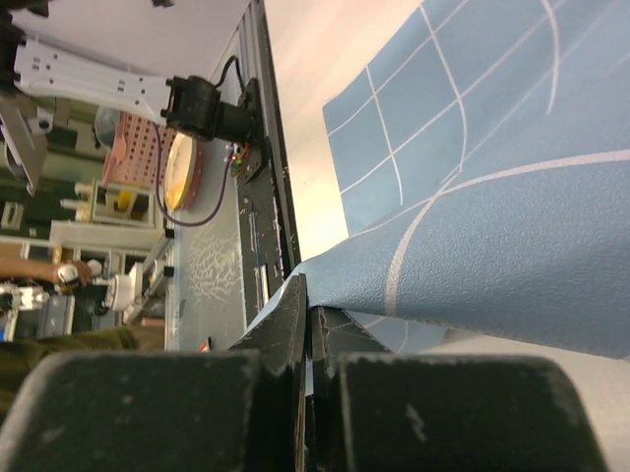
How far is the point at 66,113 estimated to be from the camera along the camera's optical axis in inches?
37.85

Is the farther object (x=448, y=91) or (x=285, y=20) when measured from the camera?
(x=285, y=20)

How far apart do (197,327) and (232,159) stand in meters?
0.340

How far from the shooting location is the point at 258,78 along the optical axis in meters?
0.691

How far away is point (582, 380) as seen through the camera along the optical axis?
0.736ft

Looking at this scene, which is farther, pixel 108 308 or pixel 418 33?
pixel 108 308

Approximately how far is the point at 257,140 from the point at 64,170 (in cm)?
626.8

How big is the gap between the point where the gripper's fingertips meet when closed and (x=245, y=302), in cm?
47.5

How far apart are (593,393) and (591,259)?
16.2 centimetres

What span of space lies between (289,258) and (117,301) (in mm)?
828

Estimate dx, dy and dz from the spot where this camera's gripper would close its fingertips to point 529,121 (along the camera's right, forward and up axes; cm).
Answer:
(15.4, 12.2, 10.0)

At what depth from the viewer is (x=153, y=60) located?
0.866m

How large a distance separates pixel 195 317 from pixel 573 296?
76.4cm

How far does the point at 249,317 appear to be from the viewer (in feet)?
1.918

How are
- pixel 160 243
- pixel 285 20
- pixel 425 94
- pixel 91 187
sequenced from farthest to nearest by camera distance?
pixel 91 187 > pixel 160 243 > pixel 285 20 > pixel 425 94

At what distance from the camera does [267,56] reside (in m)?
0.679

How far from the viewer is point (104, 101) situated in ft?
1.797

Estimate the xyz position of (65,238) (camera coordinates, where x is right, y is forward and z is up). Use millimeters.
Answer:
(-2183, 3331, -10)

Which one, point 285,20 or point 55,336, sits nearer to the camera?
point 285,20

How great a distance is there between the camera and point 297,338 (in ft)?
0.283

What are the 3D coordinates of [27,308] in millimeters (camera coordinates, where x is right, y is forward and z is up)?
(-658, 869, -162)

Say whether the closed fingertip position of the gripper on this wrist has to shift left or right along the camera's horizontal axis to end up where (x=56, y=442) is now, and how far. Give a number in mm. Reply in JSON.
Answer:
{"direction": "left", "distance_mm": 18}

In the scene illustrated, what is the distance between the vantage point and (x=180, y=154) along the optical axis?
2.994 feet

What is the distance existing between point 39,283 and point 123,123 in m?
0.459

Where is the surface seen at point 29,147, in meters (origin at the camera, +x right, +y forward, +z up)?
(-0.670, 0.891, 0.210)

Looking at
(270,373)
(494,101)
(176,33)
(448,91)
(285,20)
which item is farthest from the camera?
(176,33)

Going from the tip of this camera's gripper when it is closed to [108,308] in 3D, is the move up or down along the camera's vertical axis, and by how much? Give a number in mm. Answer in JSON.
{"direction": "down", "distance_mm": 195}
